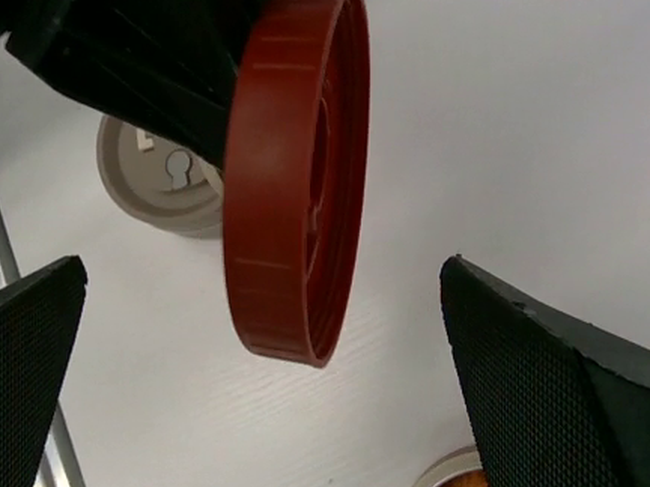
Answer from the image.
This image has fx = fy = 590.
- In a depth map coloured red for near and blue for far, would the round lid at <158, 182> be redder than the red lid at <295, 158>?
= no
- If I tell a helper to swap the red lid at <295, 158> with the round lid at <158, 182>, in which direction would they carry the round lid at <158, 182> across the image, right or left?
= right
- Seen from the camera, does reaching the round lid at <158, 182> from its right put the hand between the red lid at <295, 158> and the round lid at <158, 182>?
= yes
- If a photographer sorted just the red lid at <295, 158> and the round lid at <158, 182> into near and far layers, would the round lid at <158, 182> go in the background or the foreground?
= the background
